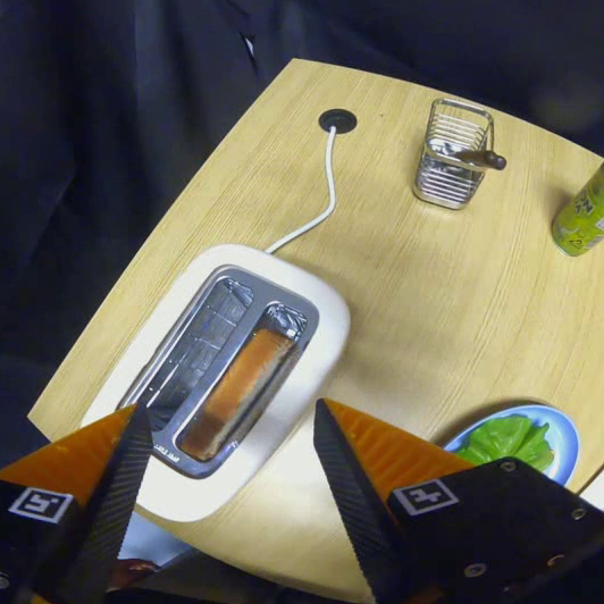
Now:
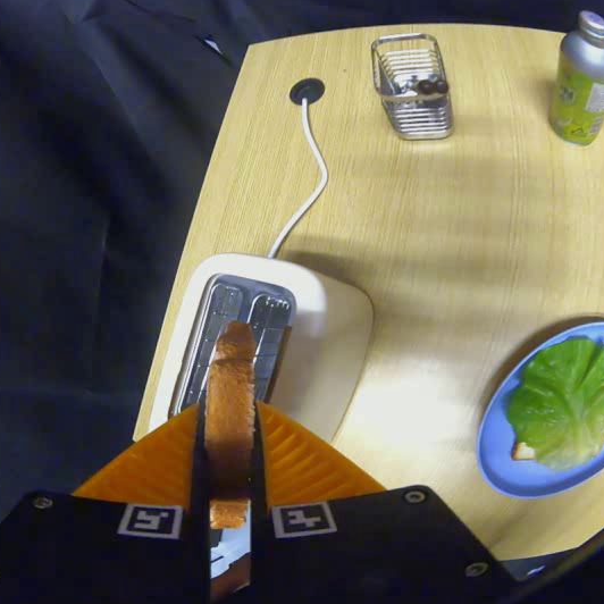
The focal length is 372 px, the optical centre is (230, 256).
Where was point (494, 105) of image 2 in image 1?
[508, 195]
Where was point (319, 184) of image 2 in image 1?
[324, 212]
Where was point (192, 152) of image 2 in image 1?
[182, 138]
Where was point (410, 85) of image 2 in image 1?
[445, 151]
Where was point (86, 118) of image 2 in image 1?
[99, 68]
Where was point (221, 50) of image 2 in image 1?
[255, 53]
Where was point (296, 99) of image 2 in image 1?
[324, 124]
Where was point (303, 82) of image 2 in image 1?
[336, 111]
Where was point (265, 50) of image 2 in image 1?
[307, 68]
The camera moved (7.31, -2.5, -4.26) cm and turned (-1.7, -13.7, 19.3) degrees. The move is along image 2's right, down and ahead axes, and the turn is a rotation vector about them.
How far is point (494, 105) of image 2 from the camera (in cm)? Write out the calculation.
Match in image 1: (508, 195)
Lens distortion: too large to triangulate
Depth by eye: about 33.1 cm
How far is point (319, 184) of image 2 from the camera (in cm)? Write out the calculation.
Match in image 1: (324, 212)
Lens distortion: too large to triangulate
Depth by eye: about 45.3 cm
